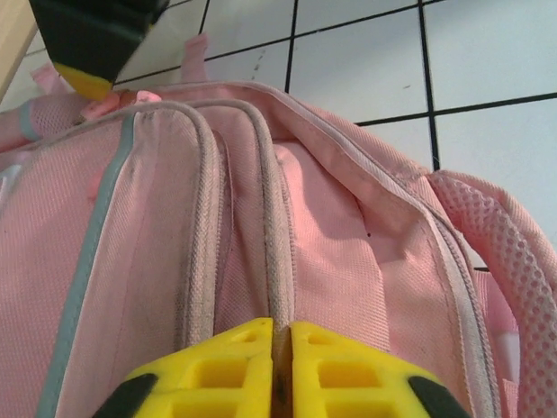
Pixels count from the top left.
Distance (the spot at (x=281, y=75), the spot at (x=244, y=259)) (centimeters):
20.9
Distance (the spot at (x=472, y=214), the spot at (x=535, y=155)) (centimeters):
9.8
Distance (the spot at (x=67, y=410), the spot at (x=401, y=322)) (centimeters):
12.0
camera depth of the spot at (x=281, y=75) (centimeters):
28.5
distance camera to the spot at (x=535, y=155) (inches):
7.4
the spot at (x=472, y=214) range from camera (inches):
5.0
